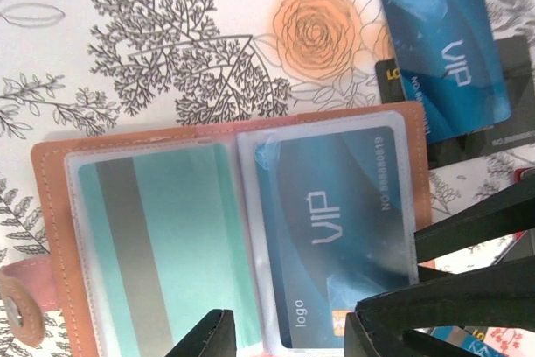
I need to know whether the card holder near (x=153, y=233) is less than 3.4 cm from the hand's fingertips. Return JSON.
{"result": false}
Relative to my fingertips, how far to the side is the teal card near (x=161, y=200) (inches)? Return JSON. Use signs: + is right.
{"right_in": -2}
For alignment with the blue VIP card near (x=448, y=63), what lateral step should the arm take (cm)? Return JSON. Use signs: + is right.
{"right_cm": 7}
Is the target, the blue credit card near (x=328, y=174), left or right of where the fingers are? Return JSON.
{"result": "right"}
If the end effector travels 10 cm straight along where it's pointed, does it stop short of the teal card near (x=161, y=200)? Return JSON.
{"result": false}
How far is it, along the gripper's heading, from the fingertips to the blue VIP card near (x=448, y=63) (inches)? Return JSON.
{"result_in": 5}
